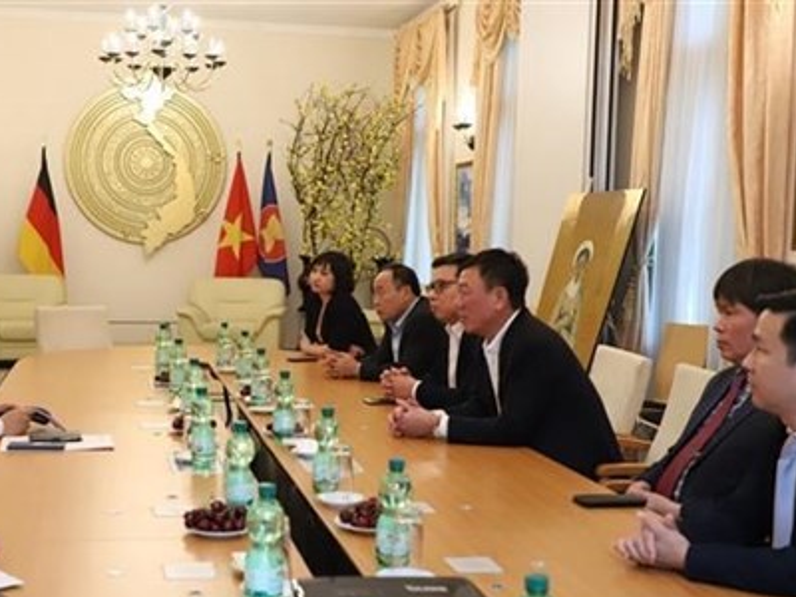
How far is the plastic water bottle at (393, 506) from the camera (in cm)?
220.9
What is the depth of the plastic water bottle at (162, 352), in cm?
543.6
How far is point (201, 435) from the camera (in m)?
3.107
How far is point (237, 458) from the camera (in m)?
2.625
